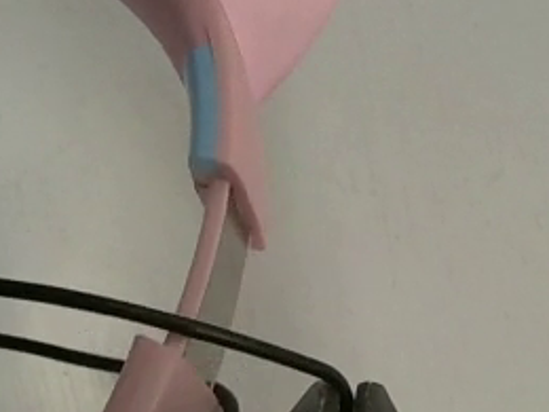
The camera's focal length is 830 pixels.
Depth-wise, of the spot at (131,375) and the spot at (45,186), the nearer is the spot at (131,375).
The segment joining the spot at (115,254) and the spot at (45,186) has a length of 3.8 cm.
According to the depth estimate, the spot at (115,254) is 35.1 cm from the camera.
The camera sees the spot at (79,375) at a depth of 33.4 cm.
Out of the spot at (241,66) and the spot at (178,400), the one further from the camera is the spot at (241,66).
